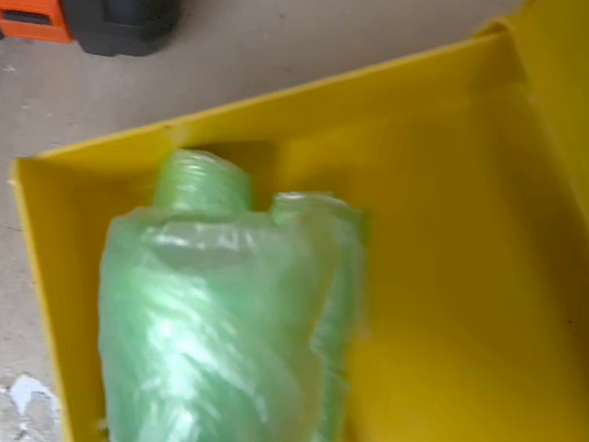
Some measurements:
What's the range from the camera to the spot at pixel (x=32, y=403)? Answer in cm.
about 24.3 cm
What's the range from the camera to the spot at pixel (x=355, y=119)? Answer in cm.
about 21.4 cm
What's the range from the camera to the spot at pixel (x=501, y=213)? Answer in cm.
about 22.6 cm
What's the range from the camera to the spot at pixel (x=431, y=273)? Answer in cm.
about 22.0 cm
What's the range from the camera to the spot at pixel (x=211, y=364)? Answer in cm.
about 7.0 cm
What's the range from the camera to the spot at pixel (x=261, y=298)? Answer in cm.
about 7.2 cm
